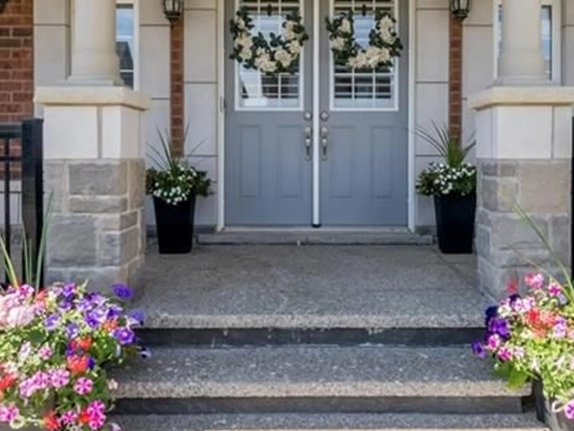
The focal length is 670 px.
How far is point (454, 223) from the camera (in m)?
4.203
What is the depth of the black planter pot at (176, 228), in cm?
428.5
